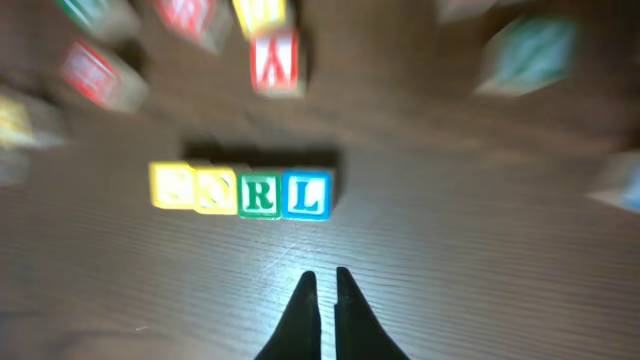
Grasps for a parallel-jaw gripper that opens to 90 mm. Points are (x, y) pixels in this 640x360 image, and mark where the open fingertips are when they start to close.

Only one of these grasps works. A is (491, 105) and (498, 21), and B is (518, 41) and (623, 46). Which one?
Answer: A

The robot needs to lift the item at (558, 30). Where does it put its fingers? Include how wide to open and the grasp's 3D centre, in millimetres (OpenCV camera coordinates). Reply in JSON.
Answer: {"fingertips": [[446, 61], [587, 63]], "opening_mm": 82, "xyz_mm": [124, -73, 202]}

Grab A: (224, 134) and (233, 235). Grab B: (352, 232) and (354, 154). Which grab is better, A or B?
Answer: A

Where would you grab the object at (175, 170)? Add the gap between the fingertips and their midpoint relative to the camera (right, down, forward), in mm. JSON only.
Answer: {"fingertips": [[250, 150], [250, 224]], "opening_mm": 55, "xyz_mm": [-49, 7, 241]}

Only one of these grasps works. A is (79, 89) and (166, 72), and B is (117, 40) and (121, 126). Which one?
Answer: A

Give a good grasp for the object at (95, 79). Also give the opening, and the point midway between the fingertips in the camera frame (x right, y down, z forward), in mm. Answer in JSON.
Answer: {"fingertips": [[103, 109], [137, 55]], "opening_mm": 52, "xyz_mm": [-154, -75, 252]}

